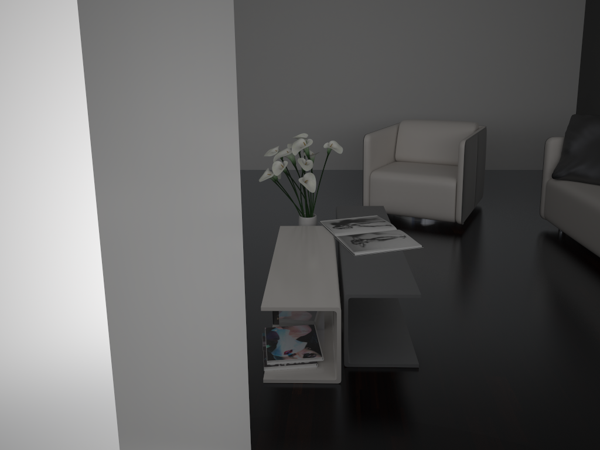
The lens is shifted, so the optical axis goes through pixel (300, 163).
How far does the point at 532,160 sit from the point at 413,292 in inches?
168

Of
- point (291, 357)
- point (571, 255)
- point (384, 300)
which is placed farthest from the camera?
point (571, 255)

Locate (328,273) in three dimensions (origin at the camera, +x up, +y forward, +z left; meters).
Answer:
(-0.47, 2.22, -0.12)

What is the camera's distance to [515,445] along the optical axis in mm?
1643

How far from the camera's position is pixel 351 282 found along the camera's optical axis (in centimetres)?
212

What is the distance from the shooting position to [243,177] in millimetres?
5563

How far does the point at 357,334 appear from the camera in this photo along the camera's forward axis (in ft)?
7.50

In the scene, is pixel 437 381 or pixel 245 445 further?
pixel 437 381

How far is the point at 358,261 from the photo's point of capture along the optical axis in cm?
235

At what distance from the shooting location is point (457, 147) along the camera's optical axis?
13.6ft

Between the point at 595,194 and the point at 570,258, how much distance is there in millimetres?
419

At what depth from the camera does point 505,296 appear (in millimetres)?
2674

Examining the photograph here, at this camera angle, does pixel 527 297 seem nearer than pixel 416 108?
Yes

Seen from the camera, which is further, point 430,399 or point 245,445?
point 430,399

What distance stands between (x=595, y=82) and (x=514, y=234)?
559cm

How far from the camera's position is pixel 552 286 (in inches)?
110

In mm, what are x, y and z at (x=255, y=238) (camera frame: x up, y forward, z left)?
(-527, 3623, 311)

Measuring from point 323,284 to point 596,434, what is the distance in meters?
1.04

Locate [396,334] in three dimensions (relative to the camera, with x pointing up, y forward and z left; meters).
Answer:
(-0.76, 2.28, -0.43)

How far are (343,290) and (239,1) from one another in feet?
13.9

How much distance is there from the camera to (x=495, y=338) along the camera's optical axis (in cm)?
227

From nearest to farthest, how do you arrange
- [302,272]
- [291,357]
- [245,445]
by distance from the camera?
[245,445] < [291,357] < [302,272]

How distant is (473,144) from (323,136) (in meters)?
2.27
